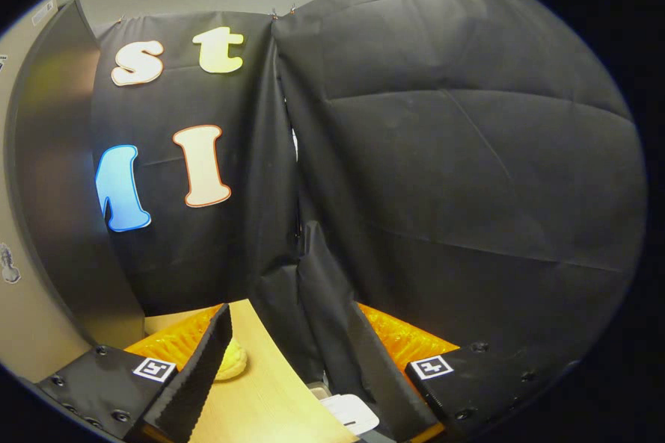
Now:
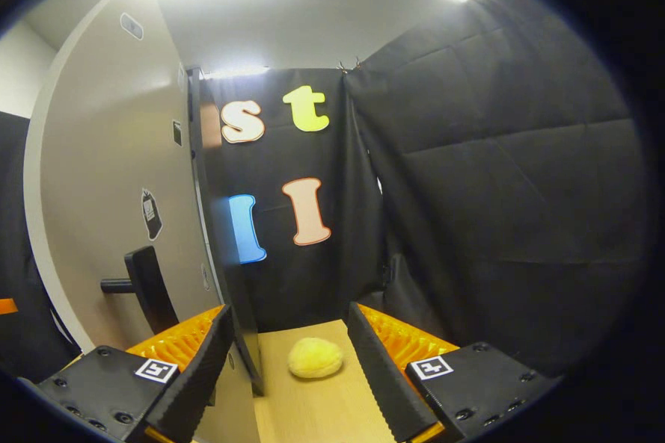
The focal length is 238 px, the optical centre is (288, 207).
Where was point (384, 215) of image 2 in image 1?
[296, 174]
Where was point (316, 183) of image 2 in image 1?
[215, 132]
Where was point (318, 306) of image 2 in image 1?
[218, 283]
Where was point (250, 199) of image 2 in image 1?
[131, 151]
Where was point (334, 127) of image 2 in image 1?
[249, 70]
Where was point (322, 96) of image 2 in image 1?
[240, 38]
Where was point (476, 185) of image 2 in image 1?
[420, 142]
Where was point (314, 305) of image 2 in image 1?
[215, 279]
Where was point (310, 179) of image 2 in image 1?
[208, 127]
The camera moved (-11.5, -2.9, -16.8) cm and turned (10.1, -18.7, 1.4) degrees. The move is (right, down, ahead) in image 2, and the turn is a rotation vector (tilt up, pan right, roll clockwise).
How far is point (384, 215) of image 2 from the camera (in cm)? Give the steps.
In image 1: (296, 174)
Lens distortion: small
Corrected for the turn = (296, 174) rotated by (-10.1, 18.7, -1.4) degrees = (377, 215)
Disparity in x = 377 - 384 = -7 px, too small to triangulate
Depth ~ 100.8 cm
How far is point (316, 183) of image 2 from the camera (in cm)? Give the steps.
In image 1: (215, 132)
Lens distortion: too large to triangulate
Depth ~ 105.1 cm
